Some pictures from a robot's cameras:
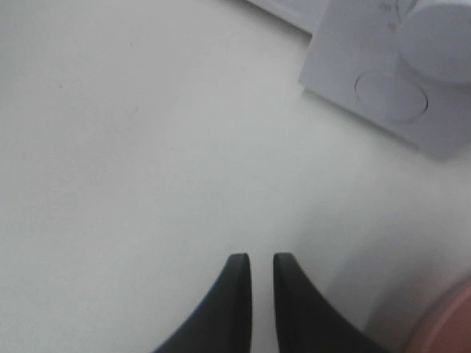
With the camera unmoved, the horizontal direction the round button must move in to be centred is left.
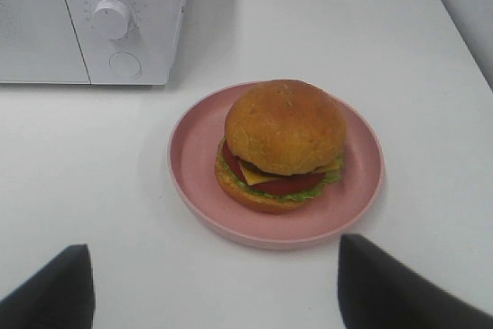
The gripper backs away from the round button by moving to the right.
